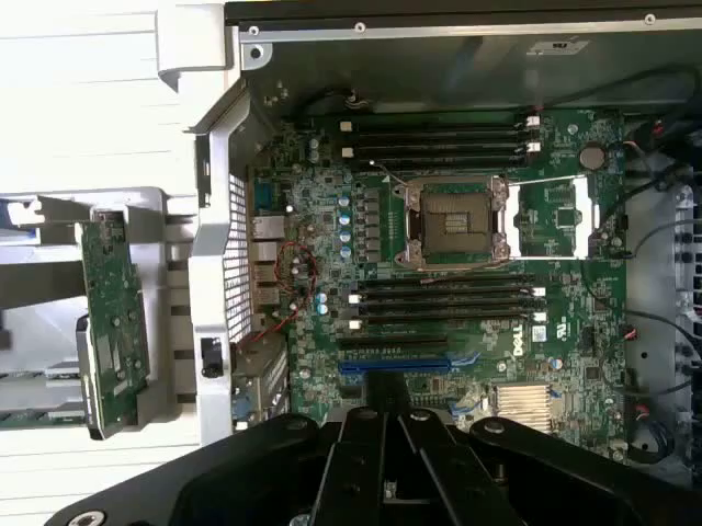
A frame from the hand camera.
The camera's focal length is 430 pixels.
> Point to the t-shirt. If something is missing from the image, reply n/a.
n/a
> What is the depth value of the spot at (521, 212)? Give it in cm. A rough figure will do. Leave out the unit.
36
